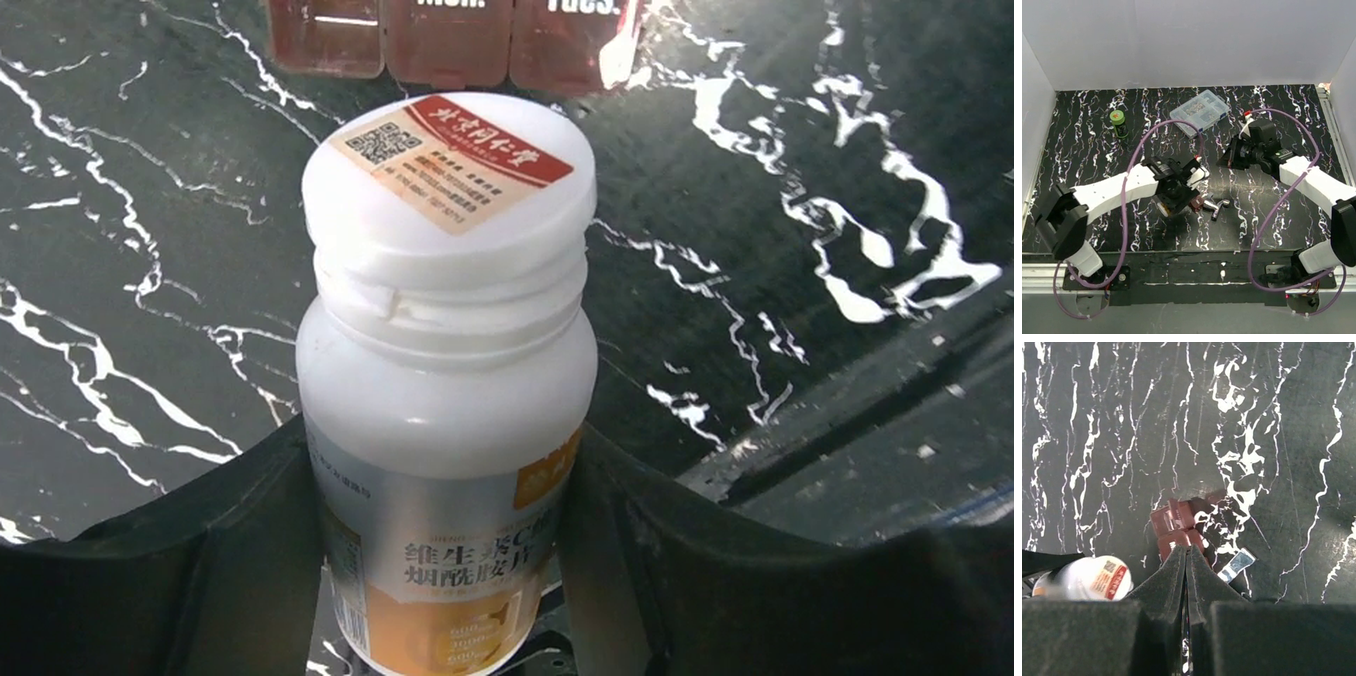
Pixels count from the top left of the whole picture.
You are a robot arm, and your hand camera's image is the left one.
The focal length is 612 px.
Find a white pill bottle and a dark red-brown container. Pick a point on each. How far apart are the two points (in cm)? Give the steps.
White pill bottle: pixel (448, 282), depth ≈ 7.2 cm
Dark red-brown container: pixel (448, 34), depth ≈ 13.7 cm
Difference in the image plane ≈ 6.2 cm
Depth difference = 13.7 − 7.2 = 6.5 cm
Total distance = √(difference in the image plane² + depth difference²) = √(6.2² + 6.5²) = 9.0 cm
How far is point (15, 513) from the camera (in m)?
0.284
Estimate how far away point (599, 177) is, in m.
0.176
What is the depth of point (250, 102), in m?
0.170
